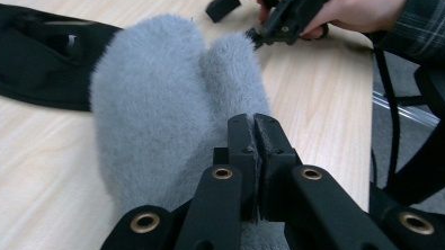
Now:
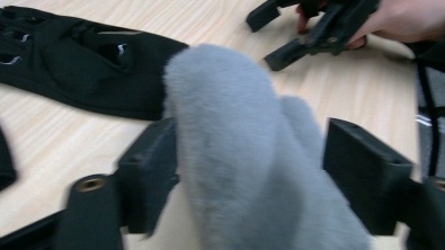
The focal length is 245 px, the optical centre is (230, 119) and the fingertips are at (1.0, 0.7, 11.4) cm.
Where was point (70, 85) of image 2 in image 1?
[13, 77]
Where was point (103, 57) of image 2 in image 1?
[50, 49]
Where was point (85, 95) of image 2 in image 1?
[30, 88]
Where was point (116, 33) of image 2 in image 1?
[65, 23]
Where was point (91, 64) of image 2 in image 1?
[38, 56]
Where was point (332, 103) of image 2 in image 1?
[291, 92]
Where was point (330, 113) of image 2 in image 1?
[287, 102]
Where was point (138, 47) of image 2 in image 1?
[88, 38]
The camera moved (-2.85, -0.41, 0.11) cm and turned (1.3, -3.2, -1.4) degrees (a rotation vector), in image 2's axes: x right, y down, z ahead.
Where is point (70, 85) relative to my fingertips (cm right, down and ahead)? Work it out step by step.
In image 1: (13, 77)
Lens distortion: small
Corrected for the turn = (13, 77) rotated by (-1.3, 3.2, 1.4) degrees = (38, 80)
Shift in x = 38 - 70 = -32 px
Pixels from centre = 38 - 230 = -192 px
Depth = (focal length × move right - pixels from centre × move ahead) / shift = (245 × (-2.85) - (-192) × 0.11) / (-32) = (-698.25 - (-21.12)) / (-32) = -677.13 / (-32) = 21.2 cm
Right of the camera = (x - centre x) × depth / focal length = (70 - 230) × 21.2 / 245 = -13.8 cm
Down from the camera = (y - centre y) × depth / focal length = (85 - 119) × 21.2 / 245 = -2.9 cm
Offset = (right, down, depth) - fingertips = (-13.8, -2.9, 21.2) - (1.0, 0.7, 11.4) = (-14.8, -3.6, 9.8) cm
Between the fingers? no
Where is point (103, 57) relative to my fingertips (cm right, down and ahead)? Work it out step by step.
In image 1: (50, 49)
Lens distortion: small
Corrected for the turn = (50, 49) rotated by (-1.3, 3.2, 1.4) degrees = (73, 53)
Shift in x = 73 - 103 = -30 px
Pixels from centre = 73 - 230 = -157 px
Depth = (focal length × move right - pixels from centre × move ahead) / shift = (245 × (-2.85) - (-157) × 0.11) / (-30) = (-698.25 - (-17.27)) / (-30) = -680.98 / (-30) = 22.7 cm
Right of the camera = (x - centre x) × depth / focal length = (103 - 230) × 22.7 / 245 = -11.8 cm
Down from the camera = (y - centre y) × depth / focal length = (57 - 119) × 22.7 / 245 = -5.7 cm
Offset = (right, down, depth) - fingertips = (-11.8, -5.7, 22.7) - (1.0, 0.7, 11.4) = (-12.8, -6.4, 11.3) cm
Between the fingers? no
